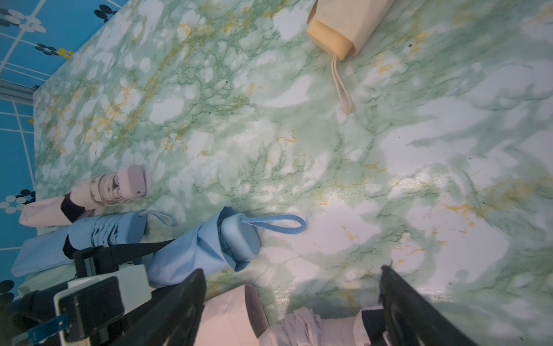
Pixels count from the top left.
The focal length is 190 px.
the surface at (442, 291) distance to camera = 17.2 cm.
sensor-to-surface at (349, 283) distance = 20.0 cm.
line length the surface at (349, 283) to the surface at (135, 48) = 49.7 cm.
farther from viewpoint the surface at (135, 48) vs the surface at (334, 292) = The surface at (135, 48).
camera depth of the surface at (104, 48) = 39.5 cm.
